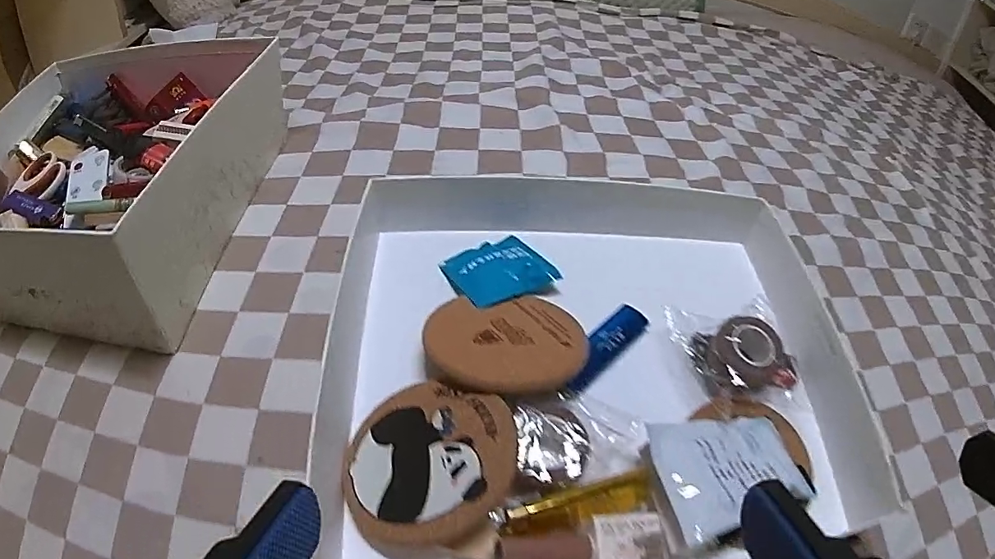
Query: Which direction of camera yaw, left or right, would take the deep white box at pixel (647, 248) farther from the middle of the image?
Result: Left
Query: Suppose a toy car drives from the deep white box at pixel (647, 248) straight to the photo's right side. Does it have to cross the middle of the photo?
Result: No
